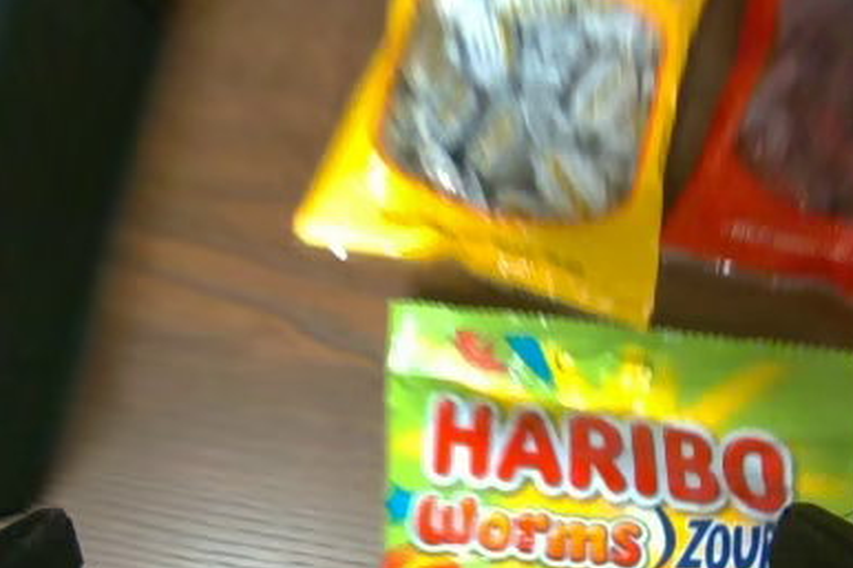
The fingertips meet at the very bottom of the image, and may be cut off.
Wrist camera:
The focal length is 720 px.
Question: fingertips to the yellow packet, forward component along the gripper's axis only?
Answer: approx. 0.144 metres

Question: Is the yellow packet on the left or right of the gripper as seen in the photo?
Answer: right

